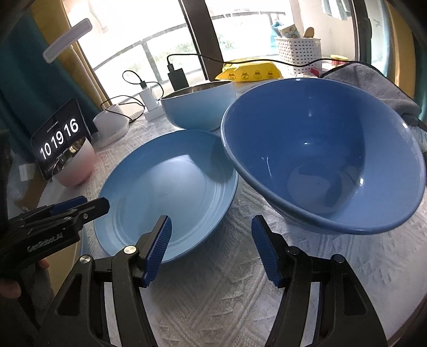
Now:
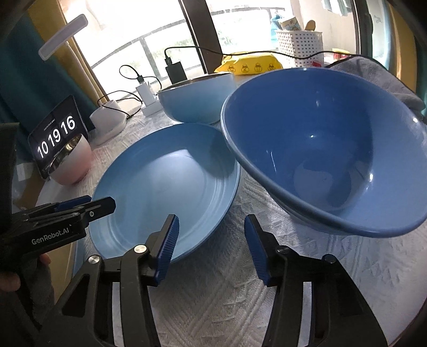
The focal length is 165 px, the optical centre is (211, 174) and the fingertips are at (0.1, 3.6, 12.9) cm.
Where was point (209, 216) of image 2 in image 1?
[208, 217]
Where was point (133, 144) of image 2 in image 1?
[136, 148]
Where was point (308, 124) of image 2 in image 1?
[303, 132]
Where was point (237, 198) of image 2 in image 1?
[235, 200]
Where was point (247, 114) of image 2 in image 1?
[245, 124]
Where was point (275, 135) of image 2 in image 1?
[271, 143]
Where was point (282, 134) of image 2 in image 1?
[278, 142]
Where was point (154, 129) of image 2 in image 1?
[157, 134]
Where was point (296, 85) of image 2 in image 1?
[293, 95]
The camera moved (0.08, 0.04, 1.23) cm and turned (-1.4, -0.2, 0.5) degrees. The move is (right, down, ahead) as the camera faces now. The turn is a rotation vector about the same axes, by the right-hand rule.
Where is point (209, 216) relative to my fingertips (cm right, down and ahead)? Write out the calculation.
Same point in image 1: (208, 217)
Lens distortion: small
Without the rotation = (208, 217) rotated by (1.4, 0.2, -0.5) degrees = (209, 213)
Parallax in y = 213 − 216 = -3 px, too small to triangulate
Depth ≈ 14.4 cm
Right of the camera = (x − centre x) × depth ÷ focal length = (209 − 211) × 14.4 ÷ 165 = -0.2 cm
Down from the camera = (y − centre y) × depth ÷ focal length = (216 − 174) × 14.4 ÷ 165 = 3.7 cm
Offset = (right, down, depth) − fingertips = (-0.2, 3.7, 14.4) − (0.1, 3.6, 12.9) = (-0.3, 0.1, 1.5) cm
Is that point where the fingertips would close? maybe
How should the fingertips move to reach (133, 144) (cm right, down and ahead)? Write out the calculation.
Same point in image 1: (136, 148)
Lens distortion: small
Without the rotation = (136, 148) rotated by (1.4, 0.2, -0.5) degrees = (136, 145)
Parallax in x = 136 − 133 = 3 px, too small to triangulate
Depth ≈ 22.9 cm
Right of the camera ≈ -11.8 cm
Down from the camera ≈ -4.6 cm
Offset = (right, down, depth) − fingertips = (-11.8, -4.6, 22.9) − (0.1, 3.6, 12.9) = (-11.9, -8.2, 10.0) cm
Is that point where the fingertips would close? no
